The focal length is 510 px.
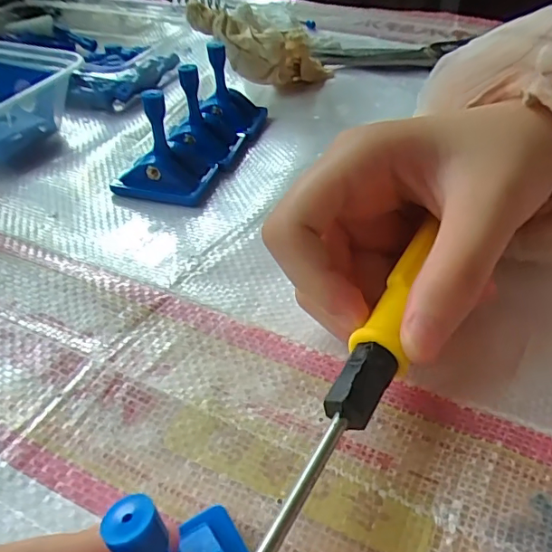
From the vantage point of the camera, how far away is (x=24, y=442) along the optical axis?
14.6cm

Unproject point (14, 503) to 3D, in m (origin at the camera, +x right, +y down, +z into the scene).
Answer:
(-0.068, 0.059, 0.134)

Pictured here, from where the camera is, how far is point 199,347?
172 mm

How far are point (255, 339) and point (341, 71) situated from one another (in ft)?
0.82

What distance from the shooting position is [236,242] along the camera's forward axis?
0.21m

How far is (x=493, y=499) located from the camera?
13.3 centimetres

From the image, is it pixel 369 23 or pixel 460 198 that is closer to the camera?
pixel 460 198

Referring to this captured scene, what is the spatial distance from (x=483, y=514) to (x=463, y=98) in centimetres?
15.4

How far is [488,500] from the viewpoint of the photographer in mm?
132

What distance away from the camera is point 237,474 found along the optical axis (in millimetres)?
138

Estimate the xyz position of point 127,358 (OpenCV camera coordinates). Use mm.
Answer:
(-48, 27, 167)

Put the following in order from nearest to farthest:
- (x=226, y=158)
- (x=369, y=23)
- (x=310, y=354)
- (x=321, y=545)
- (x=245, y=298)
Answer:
(x=321, y=545)
(x=310, y=354)
(x=245, y=298)
(x=226, y=158)
(x=369, y=23)

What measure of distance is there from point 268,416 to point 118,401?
1.80 inches

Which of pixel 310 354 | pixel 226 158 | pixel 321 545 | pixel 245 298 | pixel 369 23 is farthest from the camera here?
pixel 369 23

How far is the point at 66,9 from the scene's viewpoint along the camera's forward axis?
1.327ft

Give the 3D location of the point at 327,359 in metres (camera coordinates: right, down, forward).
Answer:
(0.017, 0.027, 0.166)

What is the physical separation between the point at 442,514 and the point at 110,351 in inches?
4.33

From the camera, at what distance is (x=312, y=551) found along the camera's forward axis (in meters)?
0.12

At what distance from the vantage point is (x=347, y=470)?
13.9 cm

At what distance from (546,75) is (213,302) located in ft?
0.46

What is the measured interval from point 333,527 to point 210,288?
9.6cm

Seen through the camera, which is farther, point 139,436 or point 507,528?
point 139,436

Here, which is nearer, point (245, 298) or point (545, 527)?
point (545, 527)
